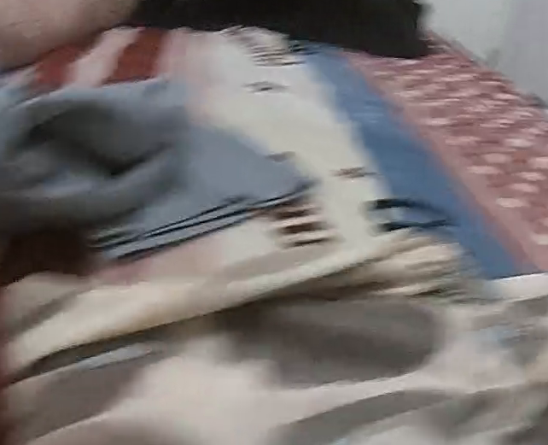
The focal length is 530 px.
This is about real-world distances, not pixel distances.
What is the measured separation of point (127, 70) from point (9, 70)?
0.21 meters

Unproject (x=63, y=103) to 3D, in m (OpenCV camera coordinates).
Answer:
(-0.120, -0.073, 0.283)

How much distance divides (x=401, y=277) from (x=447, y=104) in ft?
1.53

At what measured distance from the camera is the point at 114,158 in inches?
13.34

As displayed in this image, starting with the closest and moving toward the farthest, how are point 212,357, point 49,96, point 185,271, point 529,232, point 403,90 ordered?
point 212,357 < point 49,96 < point 185,271 < point 529,232 < point 403,90

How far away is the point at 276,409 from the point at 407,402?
5.2 centimetres

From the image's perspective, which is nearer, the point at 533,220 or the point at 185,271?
the point at 185,271

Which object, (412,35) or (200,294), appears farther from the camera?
(412,35)

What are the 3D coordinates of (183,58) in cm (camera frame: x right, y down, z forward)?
(-13.3, -24.9, 75.1)

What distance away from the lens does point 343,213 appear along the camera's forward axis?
1.293 ft

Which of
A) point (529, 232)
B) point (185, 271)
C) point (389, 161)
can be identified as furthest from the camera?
point (389, 161)

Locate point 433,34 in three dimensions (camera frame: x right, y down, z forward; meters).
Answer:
(0.367, -0.459, 1.151)

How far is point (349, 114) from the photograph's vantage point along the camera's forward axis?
581mm

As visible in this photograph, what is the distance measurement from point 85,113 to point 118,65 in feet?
1.50

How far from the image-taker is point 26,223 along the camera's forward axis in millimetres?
317

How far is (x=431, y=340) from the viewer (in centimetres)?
23.4

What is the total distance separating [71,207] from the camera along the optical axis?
0.978 feet

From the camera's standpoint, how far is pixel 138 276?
1.000 feet

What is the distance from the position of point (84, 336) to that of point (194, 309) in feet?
0.16

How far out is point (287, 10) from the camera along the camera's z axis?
0.91 metres

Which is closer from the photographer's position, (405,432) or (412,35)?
(405,432)

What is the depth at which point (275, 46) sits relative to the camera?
848 mm

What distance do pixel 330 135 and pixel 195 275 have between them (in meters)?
0.26
